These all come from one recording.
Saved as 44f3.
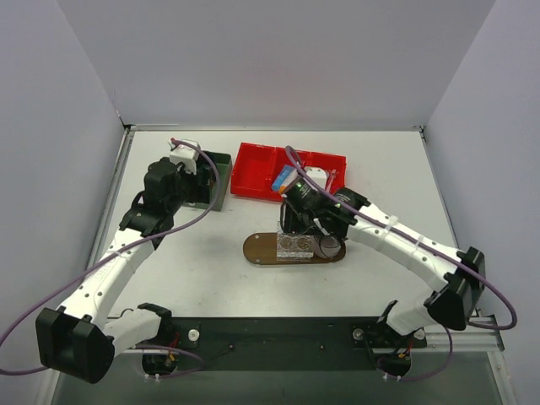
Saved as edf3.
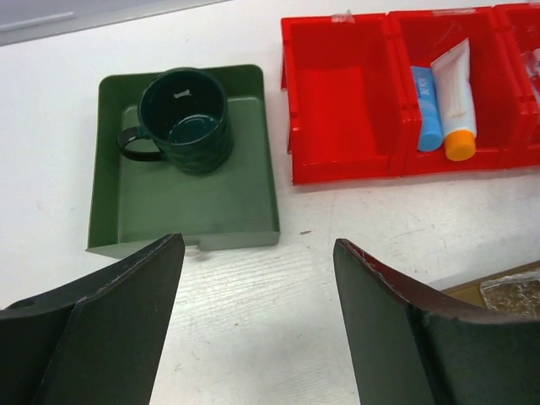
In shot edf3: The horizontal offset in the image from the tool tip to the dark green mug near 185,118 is 10 cm to the left.
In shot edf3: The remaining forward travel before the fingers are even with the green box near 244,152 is 22 cm.
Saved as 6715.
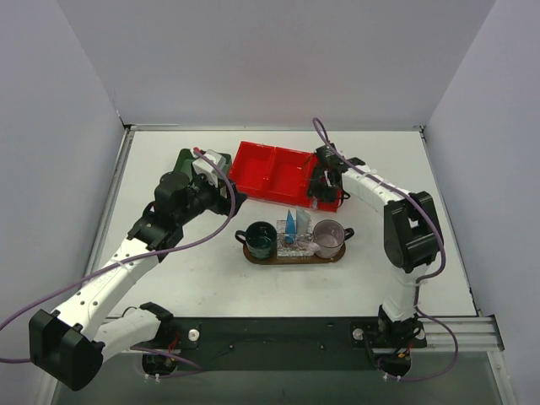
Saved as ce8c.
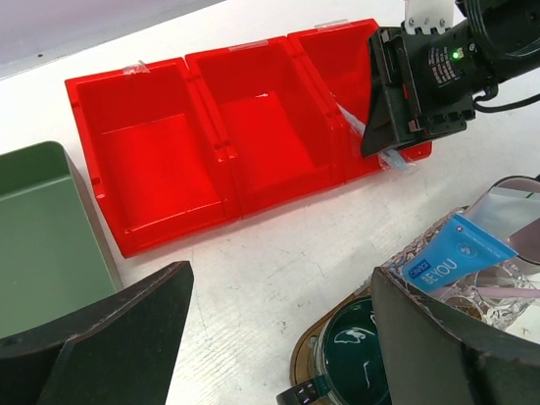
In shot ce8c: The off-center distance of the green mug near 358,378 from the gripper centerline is 6 cm to the right.
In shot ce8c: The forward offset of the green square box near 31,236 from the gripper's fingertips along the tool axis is 15 cm.
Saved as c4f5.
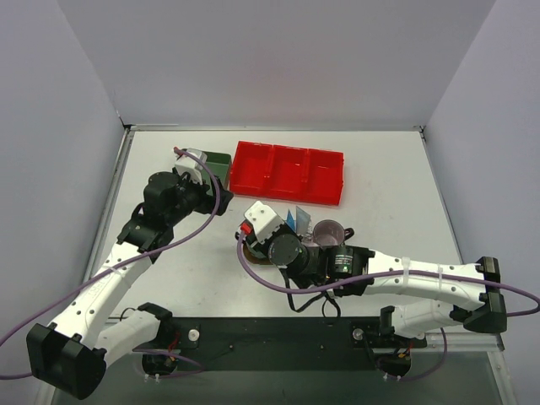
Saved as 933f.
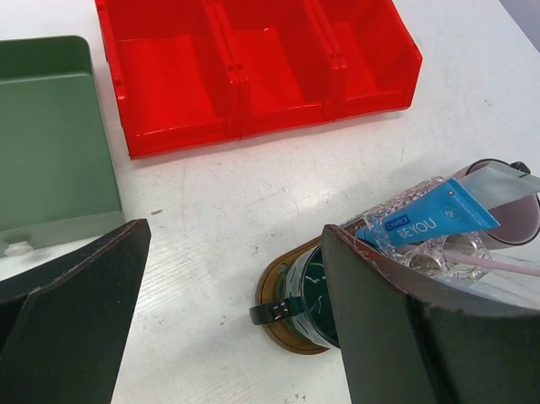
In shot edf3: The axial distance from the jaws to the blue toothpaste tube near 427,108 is 23 cm.
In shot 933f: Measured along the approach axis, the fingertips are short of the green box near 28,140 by 19 cm.
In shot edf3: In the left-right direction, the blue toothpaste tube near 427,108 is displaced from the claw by 18 cm to the right.
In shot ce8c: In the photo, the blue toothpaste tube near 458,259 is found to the right of the gripper.
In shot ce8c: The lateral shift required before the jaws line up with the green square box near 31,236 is 26 cm to the left.
